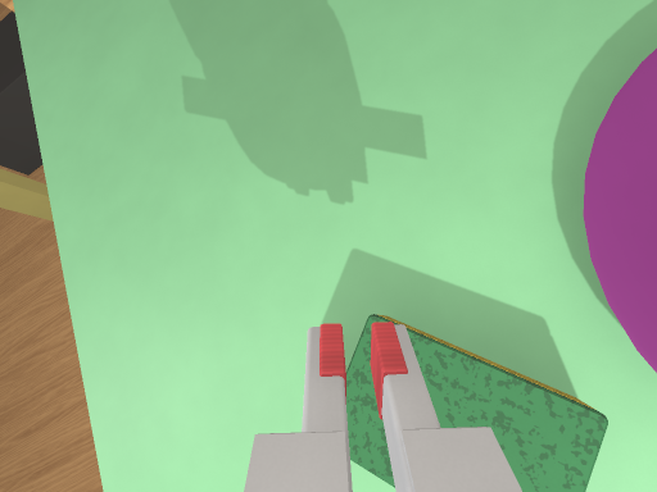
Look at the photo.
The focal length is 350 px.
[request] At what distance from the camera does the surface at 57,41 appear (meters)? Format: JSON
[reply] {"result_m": 0.389}
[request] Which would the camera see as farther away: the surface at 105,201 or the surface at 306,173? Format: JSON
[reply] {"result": "surface at 105,201"}
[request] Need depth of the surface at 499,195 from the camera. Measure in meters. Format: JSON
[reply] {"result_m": 0.203}
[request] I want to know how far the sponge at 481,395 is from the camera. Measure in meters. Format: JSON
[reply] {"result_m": 0.154}
